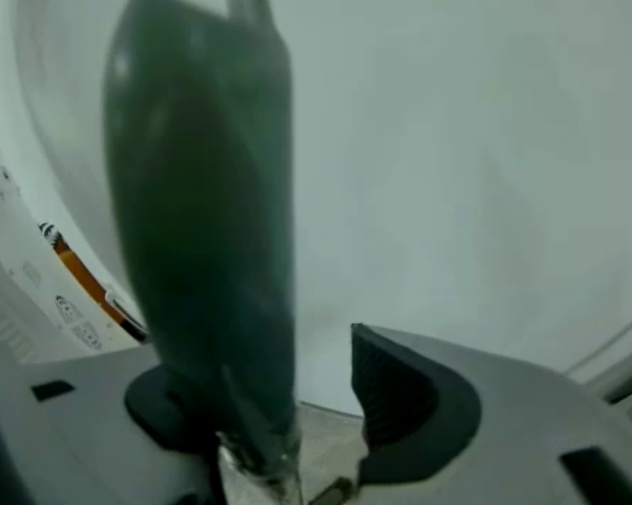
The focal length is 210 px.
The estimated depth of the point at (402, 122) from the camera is 0.077 m.
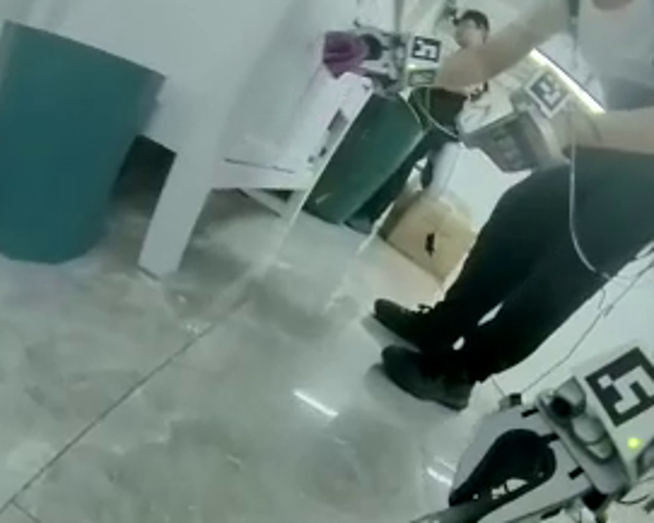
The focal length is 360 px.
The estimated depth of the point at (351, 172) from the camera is 1.971 m.
